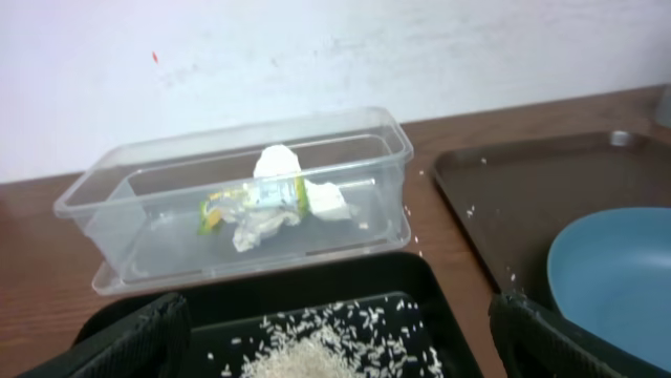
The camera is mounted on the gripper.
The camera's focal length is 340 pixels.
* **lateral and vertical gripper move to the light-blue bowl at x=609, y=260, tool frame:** Right 228 millimeters, down 106 millimeters
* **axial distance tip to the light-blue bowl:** 158 millimeters
